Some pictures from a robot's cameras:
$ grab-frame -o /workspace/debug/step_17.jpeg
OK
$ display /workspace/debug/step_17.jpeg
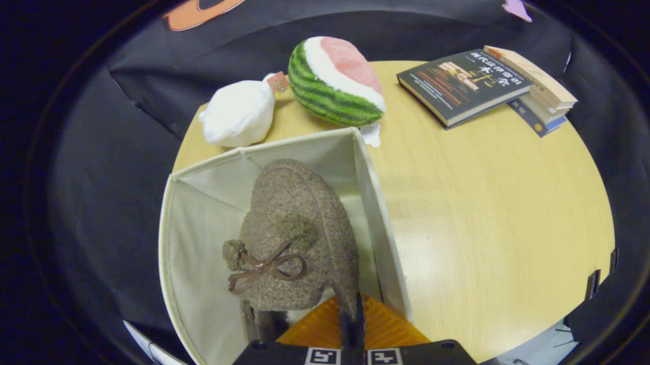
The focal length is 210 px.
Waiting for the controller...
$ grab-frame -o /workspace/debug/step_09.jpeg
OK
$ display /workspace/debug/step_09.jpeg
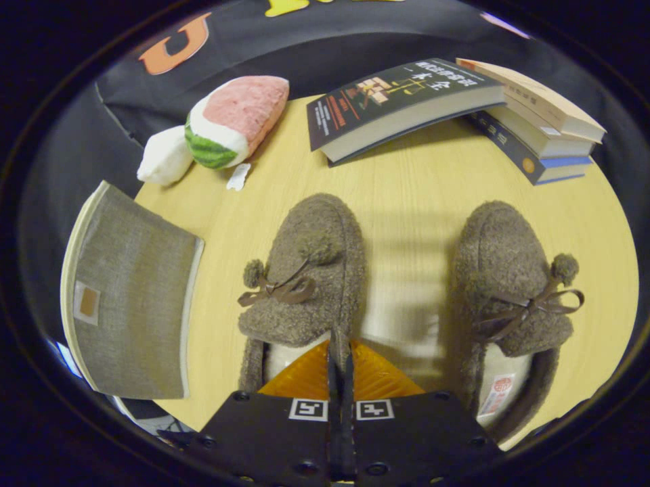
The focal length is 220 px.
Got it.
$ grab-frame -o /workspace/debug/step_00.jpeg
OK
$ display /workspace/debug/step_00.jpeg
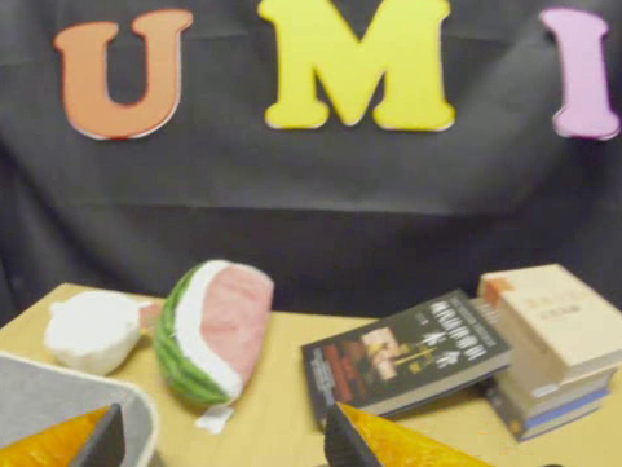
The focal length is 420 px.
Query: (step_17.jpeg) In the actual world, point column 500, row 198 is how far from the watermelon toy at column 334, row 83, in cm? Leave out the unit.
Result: 33.0
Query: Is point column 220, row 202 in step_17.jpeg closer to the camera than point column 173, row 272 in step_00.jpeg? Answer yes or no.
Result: yes
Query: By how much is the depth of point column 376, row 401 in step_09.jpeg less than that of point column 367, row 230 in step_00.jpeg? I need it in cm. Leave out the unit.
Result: 74.4
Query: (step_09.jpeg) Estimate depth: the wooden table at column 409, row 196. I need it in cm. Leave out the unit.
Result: 21.6
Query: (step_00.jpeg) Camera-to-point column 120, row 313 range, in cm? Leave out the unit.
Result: 56.4
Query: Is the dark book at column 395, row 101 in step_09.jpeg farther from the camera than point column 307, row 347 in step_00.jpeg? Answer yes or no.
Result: no
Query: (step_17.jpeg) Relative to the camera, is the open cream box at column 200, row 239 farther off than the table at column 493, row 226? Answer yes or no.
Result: no
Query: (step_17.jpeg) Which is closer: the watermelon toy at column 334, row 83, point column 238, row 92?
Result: watermelon toy at column 334, row 83
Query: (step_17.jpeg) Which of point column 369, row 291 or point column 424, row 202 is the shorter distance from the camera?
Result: point column 369, row 291
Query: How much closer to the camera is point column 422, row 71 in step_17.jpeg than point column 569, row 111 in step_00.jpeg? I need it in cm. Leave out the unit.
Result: 35.3
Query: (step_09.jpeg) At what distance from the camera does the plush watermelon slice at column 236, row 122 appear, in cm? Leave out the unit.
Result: 24.9
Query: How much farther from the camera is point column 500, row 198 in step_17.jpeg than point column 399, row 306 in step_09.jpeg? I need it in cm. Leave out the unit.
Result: 7.1
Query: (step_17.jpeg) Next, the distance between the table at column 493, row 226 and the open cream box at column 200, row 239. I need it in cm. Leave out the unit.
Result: 39.5
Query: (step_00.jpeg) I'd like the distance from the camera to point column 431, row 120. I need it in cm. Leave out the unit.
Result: 73.5
